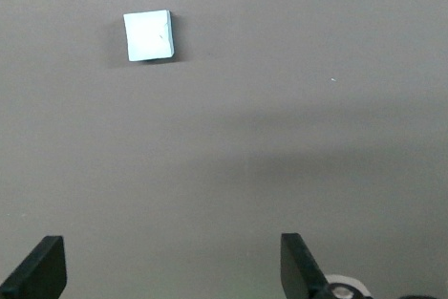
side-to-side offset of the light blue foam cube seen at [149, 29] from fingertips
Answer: My estimate is 5.5 cm left.
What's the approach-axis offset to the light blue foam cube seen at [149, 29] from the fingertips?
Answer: Roughly 34.7 cm ahead of the tips.
